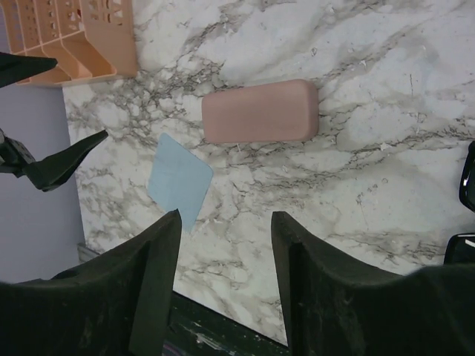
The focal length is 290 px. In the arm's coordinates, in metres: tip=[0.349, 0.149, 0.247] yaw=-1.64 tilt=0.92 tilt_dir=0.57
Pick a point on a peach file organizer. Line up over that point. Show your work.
Peach file organizer: at (86, 33)
Spot straight below the gripper: (356, 164)
Gap right in the image: about -0.389 m
Gap up in the image: about 0.185 m
Image right, in the arm's axes = (cos(yaw), sin(yaw)) = (cos(-1.64), sin(-1.64)) = (-0.069, -0.998)
Image up, in the arm's axes = (-sin(yaw), cos(yaw)) = (0.998, -0.069)
Move = gap right * image right + gap up * image up = -0.389 * (-0.069, -0.998) + 0.185 * (0.998, -0.069) = (0.211, 0.375) m
Goal = tip + move = (0.349, 0.149) + (0.211, 0.375) = (0.560, 0.524) m
Length of the move = sqrt(0.211^2 + 0.375^2) = 0.430 m
Lined up before the move (within 0.02 m)? 0.430 >= 0.02, so no
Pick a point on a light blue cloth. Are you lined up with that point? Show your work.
Light blue cloth: at (180, 178)
Spot straight below the gripper: (356, 164)
Gap right in the image: about -0.294 m
Gap up in the image: about -0.048 m
Image right, in the arm's axes = (cos(yaw), sin(yaw)) = (cos(-1.64), sin(-1.64)) = (-0.069, -0.998)
Image up, in the arm's axes = (-sin(yaw), cos(yaw)) = (0.998, -0.069)
Move = gap right * image right + gap up * image up = -0.294 * (-0.069, -0.998) + (-0.048) * (0.998, -0.069) = (-0.028, 0.297) m
Goal = tip + move = (0.349, 0.149) + (-0.028, 0.297) = (0.321, 0.446) m
Length of the move = sqrt((-0.028)^2 + 0.297^2) = 0.298 m
Lined up (within 0.02 m)? 0.298 >= 0.02, so no
